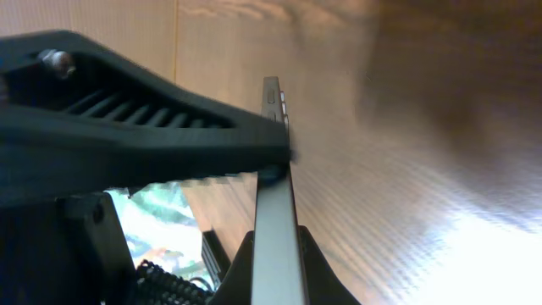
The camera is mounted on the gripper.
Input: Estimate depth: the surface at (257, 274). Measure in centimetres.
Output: 6.1
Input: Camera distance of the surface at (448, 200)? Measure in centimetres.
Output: 15.3
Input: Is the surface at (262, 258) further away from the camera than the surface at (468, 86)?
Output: no
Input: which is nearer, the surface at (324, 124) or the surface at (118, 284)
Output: surface at (118, 284)
